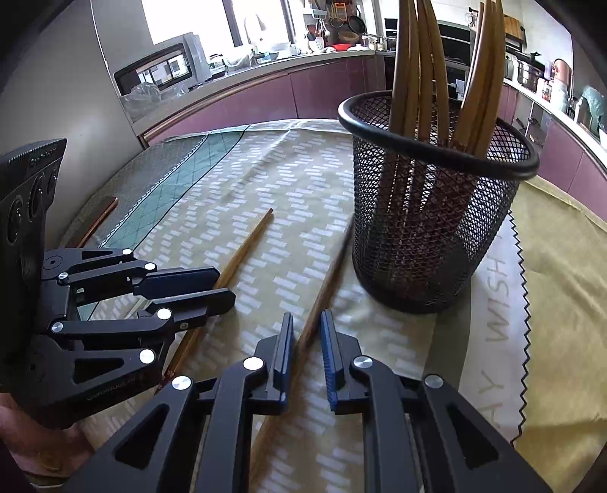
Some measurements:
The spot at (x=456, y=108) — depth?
~0.086 m
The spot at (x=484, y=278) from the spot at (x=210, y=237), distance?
~0.213 m
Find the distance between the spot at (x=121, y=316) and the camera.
~0.151 m
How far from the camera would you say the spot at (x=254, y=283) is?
~0.151 m
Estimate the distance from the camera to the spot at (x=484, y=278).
~0.122 m
